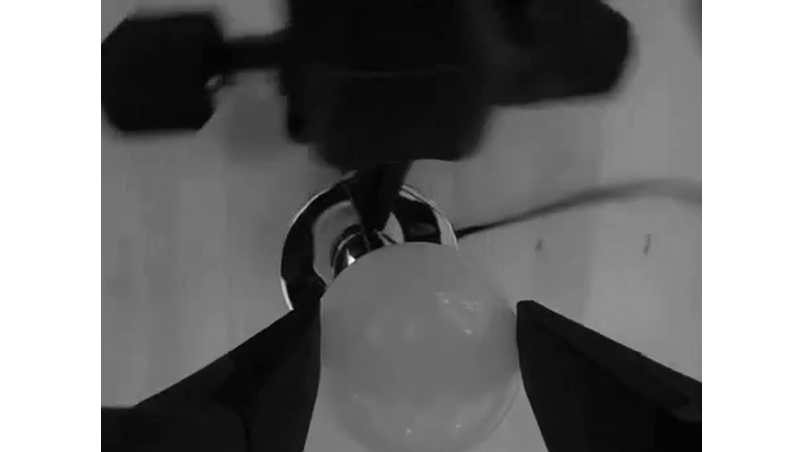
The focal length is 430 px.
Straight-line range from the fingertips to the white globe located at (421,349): 10 millimeters.
